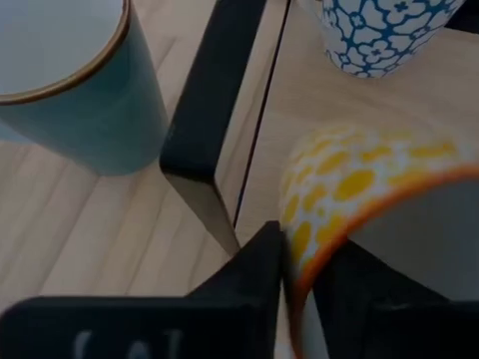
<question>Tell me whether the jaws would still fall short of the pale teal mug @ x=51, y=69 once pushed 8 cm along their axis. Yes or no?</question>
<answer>No.</answer>
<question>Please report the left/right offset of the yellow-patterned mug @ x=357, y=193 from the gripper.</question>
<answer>Right by 1.2 cm.</answer>
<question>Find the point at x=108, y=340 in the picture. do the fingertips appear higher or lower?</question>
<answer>Higher.</answer>
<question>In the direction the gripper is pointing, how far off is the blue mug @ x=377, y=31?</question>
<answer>Around 10.0 cm.</answer>
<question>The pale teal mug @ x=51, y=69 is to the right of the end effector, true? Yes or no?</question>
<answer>No.</answer>
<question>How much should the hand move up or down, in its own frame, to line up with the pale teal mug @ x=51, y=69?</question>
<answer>Up by 5.4 cm.</answer>
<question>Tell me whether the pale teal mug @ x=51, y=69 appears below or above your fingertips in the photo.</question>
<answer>Above.</answer>
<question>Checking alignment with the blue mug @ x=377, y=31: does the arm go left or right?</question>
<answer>Right.</answer>
